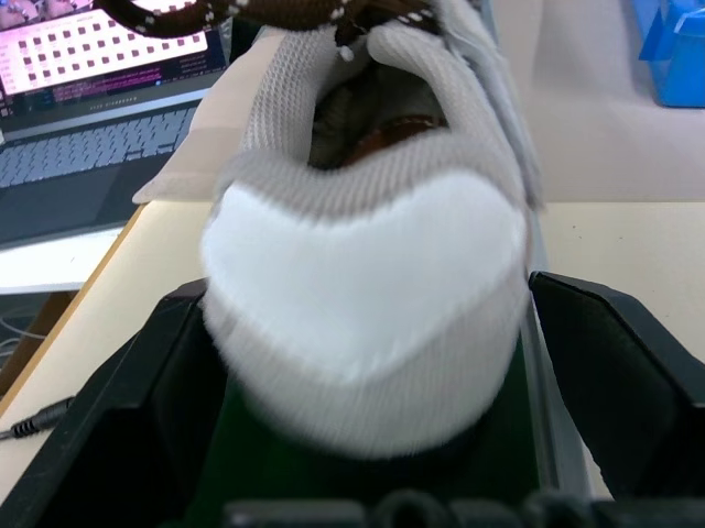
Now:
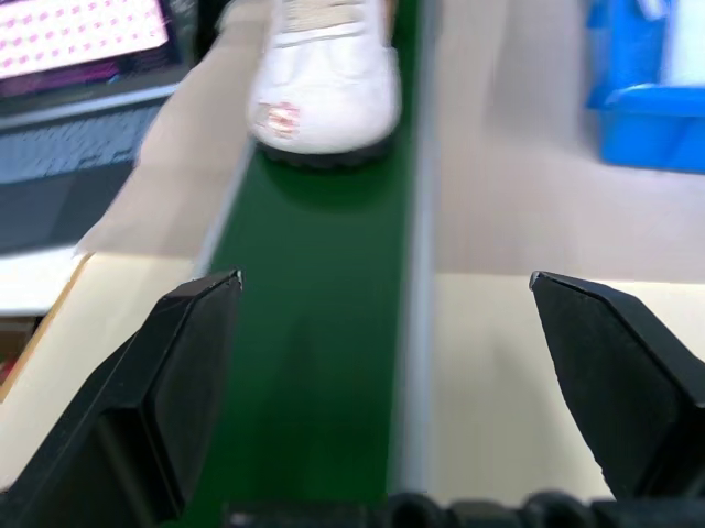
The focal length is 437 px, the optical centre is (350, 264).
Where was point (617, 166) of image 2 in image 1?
[678, 108]
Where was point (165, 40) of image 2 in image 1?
[206, 46]
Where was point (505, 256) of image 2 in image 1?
[576, 185]
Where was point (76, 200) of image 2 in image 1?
[122, 186]
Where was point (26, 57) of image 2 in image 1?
[78, 66]
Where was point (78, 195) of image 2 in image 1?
[124, 181]
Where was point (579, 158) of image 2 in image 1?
[637, 104]
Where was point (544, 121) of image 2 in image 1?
[595, 77]
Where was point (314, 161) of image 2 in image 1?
hidden
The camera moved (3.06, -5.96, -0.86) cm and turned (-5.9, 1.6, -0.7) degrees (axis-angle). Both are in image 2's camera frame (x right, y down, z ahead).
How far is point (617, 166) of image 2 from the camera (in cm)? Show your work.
Match in image 1: (678, 108)
Lens distortion: small
With the camera's turn undone = (678, 108) rotated by (5.9, -1.6, 0.7) degrees = (675, 63)
Parallax in y = 63 - 166 = -103 px
Pixels from centre = 63 - 264 = -201 px
Depth = (focal length * move down - pixels from centre * move ahead) / parallax = (437 * (-5.96) - (-201) * (-0.86)) / (-103) = (-2604.52 - 172.86) / (-103) = -2777.38 / (-103) = 27.0 cm
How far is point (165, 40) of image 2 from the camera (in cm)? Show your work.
Match in image 1: (206, 46)
Lens distortion: small
With the camera's turn undone = (206, 46) rotated by (5.9, -1.6, 0.7) degrees = (186, -18)
Parallax in y = -18 - 40 = -58 px
Pixels from centre = -18 - 264 = -282 px
Depth = (focal length * move down - pixels from centre * move ahead) / parallax = (437 * (-5.96) - (-282) * (-0.86)) / (-58) = (-2604.52 - 242.52) / (-58) = -2847.04 / (-58) = 49.1 cm
